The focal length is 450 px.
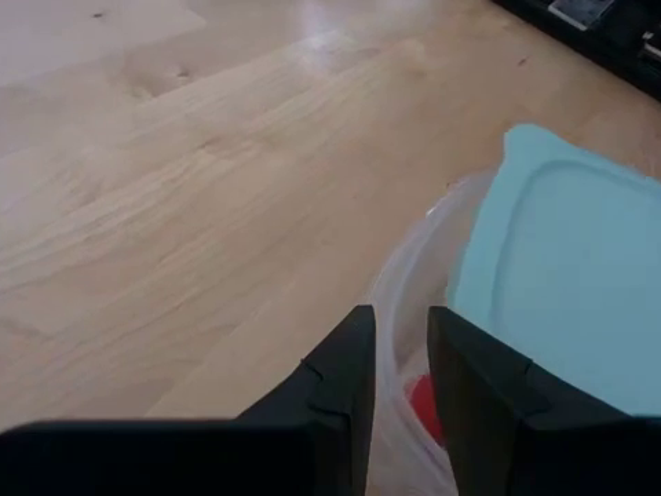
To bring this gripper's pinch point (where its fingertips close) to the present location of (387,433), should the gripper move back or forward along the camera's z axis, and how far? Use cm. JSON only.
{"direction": "forward", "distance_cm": 5.8}

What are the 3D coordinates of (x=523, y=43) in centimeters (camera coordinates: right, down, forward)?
(20.7, -21.9, 46.3)

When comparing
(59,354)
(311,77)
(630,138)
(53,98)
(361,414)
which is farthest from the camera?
(630,138)

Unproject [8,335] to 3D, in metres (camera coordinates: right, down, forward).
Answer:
(-0.110, 0.030, 0.160)

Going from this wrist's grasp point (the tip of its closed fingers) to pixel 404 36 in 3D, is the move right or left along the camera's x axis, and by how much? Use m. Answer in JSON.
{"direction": "right", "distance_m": 0.048}

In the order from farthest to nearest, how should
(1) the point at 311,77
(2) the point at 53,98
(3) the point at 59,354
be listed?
(1) the point at 311,77 → (2) the point at 53,98 → (3) the point at 59,354

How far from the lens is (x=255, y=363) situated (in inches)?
6.88

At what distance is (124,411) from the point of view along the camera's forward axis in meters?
0.15

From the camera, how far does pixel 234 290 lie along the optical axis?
19.3cm

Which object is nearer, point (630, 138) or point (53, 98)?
point (53, 98)

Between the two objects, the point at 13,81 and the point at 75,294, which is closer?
the point at 75,294

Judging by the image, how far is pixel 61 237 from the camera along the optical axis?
0.19 metres

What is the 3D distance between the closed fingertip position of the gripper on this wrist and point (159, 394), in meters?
0.10

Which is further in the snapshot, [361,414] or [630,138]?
[630,138]

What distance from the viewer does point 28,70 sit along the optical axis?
0.24m

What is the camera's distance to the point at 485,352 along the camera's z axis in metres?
0.08

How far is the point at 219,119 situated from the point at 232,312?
125mm

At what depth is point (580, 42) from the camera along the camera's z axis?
0.48 m

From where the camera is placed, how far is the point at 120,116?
0.24m

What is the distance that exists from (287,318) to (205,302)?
3.4cm

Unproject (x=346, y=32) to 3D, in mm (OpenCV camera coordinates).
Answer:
(13, -176, 364)

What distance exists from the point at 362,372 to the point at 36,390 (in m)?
0.13

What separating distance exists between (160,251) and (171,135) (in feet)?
0.25

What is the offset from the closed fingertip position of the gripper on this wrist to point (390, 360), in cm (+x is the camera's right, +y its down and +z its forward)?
(0.7, 2.6, 7.4)

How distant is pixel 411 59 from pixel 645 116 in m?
0.27

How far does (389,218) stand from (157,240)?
11.6 cm

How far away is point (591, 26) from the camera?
0.47 m
